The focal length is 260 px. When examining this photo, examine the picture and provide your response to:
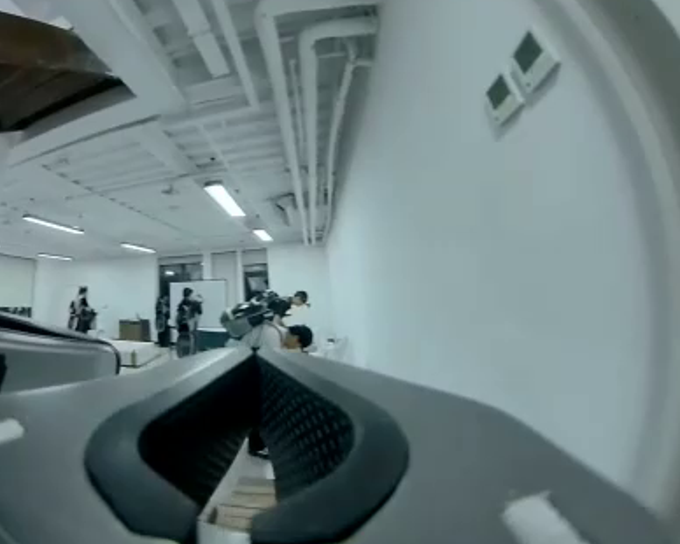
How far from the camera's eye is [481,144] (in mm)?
563

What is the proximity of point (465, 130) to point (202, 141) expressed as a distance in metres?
2.102

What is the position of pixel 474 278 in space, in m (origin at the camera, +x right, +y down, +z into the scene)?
(0.352, 0.023, 0.706)

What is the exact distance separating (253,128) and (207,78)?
74.8 centimetres

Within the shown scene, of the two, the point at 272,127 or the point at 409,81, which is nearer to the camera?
the point at 409,81

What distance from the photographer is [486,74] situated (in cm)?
46.0

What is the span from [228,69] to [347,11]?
619 mm

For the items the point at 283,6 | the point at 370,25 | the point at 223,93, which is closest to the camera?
the point at 283,6

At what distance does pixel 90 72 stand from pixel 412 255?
165.2cm

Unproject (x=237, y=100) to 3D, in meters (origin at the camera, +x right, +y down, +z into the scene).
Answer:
(-0.547, -0.986, 1.225)

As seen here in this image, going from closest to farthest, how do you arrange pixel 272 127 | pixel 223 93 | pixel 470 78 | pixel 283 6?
pixel 470 78
pixel 283 6
pixel 223 93
pixel 272 127

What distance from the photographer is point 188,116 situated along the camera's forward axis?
1.183 meters

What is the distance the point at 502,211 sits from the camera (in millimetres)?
554

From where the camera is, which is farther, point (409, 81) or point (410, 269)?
point (410, 269)

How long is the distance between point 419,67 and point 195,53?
1.217 m

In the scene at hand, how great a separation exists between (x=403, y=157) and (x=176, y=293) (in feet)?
13.973

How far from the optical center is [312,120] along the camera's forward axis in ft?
4.709

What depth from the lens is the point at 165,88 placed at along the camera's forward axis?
3.156 feet

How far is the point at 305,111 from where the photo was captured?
134.8 cm

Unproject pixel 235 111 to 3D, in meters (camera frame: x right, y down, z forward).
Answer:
(-0.555, -0.915, 1.230)

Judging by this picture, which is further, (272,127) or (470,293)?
(272,127)

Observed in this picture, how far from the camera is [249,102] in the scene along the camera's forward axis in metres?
1.182

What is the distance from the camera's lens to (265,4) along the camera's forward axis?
618mm
